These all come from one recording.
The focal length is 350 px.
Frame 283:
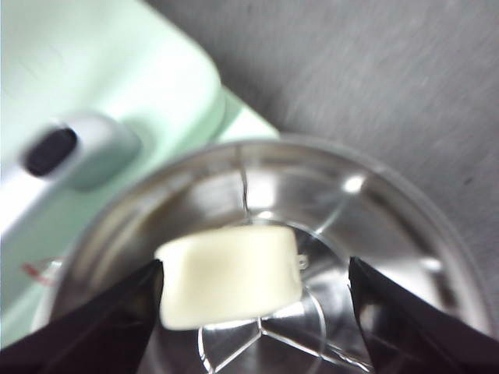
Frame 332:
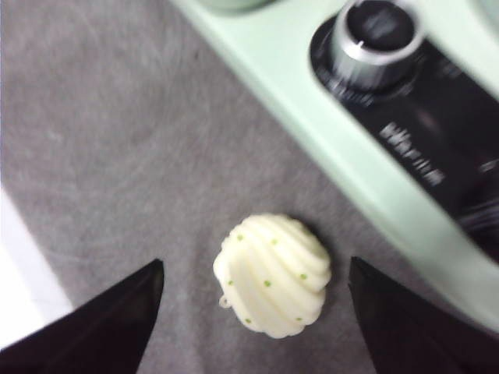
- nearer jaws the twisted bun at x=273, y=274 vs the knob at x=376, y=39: The twisted bun.
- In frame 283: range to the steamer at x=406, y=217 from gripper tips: 5.6 cm.
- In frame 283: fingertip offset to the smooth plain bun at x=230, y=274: Left by 1.0 cm, then down by 0.6 cm, then forward by 0.6 cm.
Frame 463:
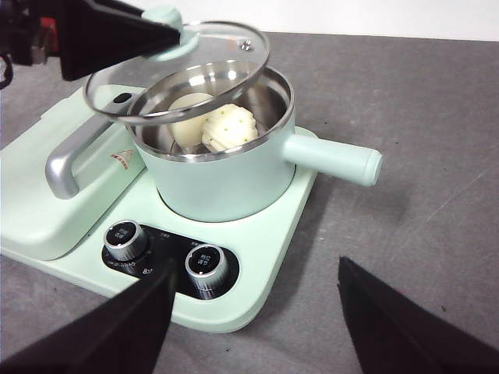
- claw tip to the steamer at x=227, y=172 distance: 17.8 cm.
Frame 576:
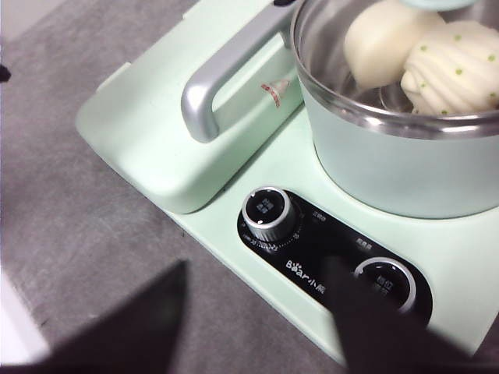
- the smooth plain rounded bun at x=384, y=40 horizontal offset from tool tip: Right by 7.9 cm.
